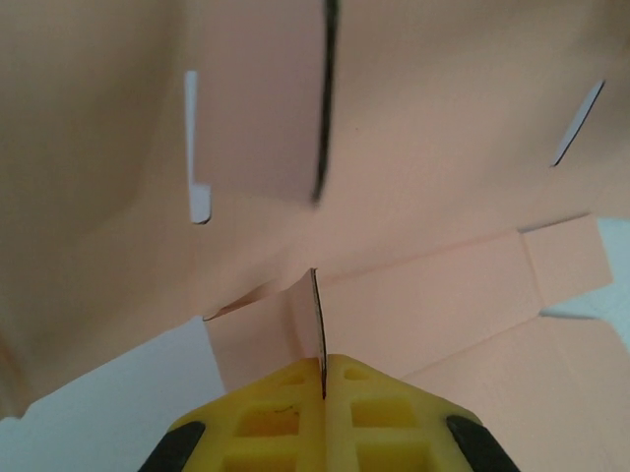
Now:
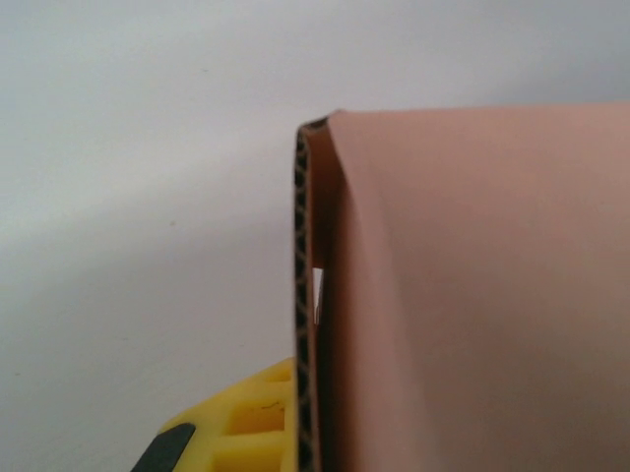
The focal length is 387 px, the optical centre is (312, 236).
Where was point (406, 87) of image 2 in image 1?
out of view
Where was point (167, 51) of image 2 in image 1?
out of view
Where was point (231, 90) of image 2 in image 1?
out of view
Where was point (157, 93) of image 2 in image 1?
out of view
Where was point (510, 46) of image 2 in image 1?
out of view
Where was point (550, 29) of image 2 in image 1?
out of view
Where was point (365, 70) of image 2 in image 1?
out of view
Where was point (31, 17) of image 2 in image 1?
out of view
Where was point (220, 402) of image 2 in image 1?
on the gripper
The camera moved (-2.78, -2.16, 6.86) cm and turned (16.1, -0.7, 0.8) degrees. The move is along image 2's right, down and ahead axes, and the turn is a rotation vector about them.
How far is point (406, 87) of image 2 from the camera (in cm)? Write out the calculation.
Same point in image 1: out of view, so can't triangulate
Estimated depth: about 24.0 cm
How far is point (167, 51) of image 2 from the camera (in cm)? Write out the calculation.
Same point in image 1: out of view, so can't triangulate
Estimated depth: about 24.5 cm
